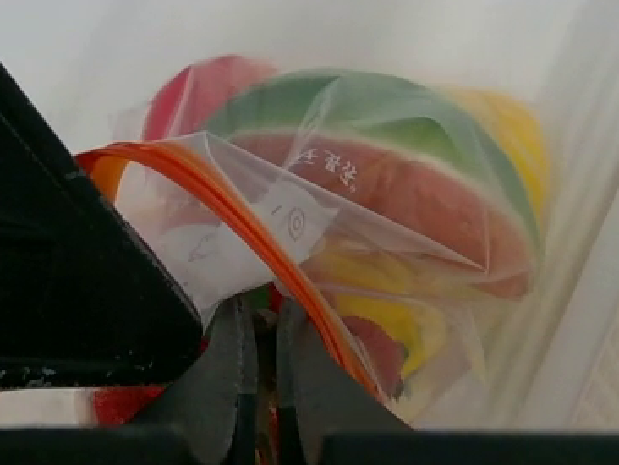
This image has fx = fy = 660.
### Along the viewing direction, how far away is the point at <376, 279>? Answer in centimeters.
20.2 cm

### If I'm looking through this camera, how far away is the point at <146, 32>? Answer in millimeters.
464 mm

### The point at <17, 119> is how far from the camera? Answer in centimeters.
9.0 cm

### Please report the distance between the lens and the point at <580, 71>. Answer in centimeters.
35.5 cm

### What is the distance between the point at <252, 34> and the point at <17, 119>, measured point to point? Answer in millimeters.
361 mm

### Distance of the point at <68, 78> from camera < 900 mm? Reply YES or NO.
YES

